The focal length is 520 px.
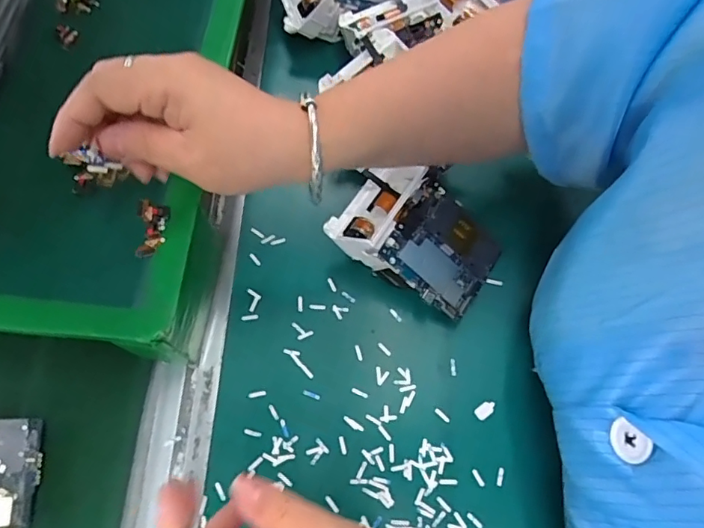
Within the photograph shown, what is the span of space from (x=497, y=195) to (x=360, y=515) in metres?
0.263

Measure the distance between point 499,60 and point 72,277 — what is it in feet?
0.891

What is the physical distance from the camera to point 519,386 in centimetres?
36.9

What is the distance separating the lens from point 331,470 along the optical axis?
1.136 ft

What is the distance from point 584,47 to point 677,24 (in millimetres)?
41

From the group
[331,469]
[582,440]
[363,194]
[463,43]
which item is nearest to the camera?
[582,440]

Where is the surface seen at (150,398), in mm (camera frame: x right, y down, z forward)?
(-138, 92, 363)

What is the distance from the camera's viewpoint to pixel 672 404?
0.708ft

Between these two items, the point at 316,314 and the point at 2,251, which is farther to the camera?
the point at 316,314

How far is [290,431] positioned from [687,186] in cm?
27.1

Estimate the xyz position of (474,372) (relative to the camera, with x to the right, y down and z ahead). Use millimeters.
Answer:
(88, 77, 372)

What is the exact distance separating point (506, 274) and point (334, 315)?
13.4 cm

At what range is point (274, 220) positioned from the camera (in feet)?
1.348

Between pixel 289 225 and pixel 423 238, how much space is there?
0.108 m

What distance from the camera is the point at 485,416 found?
35.9cm

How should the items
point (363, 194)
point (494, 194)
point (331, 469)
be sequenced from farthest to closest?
point (494, 194)
point (363, 194)
point (331, 469)

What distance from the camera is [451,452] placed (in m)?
0.351

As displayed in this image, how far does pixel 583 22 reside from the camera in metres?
0.265

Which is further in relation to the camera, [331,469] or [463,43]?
[331,469]

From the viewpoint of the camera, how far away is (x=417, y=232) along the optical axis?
0.364 metres

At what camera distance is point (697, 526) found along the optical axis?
191 millimetres

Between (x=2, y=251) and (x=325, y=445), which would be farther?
(x=325, y=445)

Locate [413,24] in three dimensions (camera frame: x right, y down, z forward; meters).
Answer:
(0.050, -0.195, 0.425)
